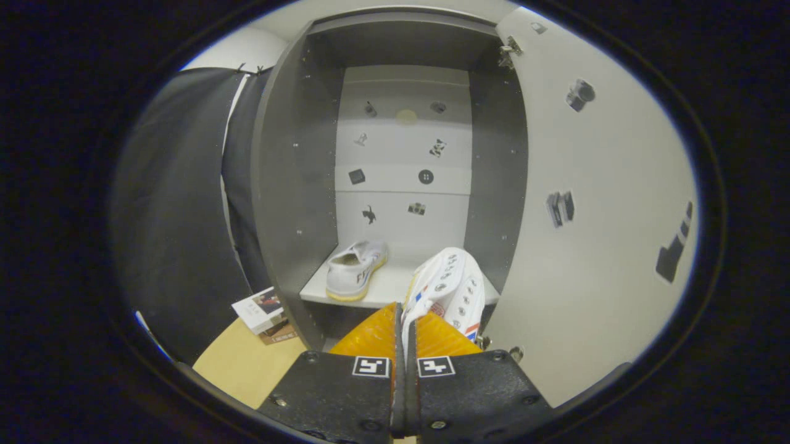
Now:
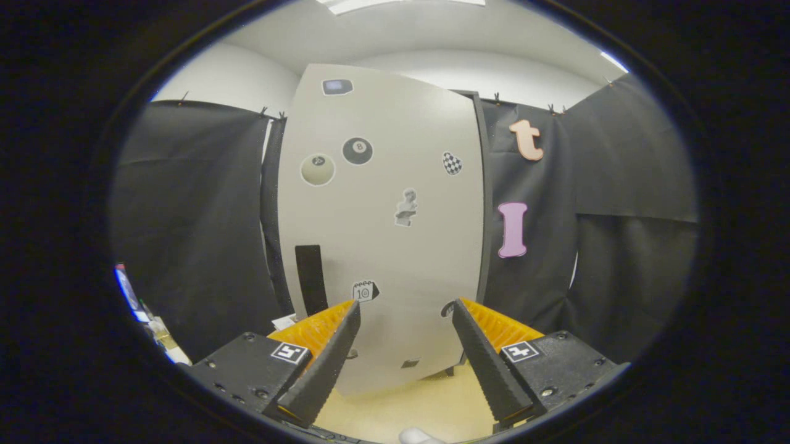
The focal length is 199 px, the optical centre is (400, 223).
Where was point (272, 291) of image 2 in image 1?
[238, 264]
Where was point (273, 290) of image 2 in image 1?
[239, 263]
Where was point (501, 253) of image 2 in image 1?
hidden
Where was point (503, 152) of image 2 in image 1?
hidden
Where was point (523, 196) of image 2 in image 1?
hidden
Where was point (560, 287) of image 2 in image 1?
hidden
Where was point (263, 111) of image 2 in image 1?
[240, 67]
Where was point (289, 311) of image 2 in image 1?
[258, 287]
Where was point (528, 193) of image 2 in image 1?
hidden
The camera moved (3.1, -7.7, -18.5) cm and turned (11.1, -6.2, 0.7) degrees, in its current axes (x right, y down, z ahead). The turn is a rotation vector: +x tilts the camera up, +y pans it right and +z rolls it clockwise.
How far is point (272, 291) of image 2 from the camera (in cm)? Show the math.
Same point in image 1: (238, 264)
Lens distortion: too large to triangulate
Depth by eye ≈ 93.7 cm
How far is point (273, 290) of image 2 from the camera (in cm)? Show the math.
Same point in image 1: (239, 263)
Lens distortion: too large to triangulate
Depth by eye ≈ 94.2 cm
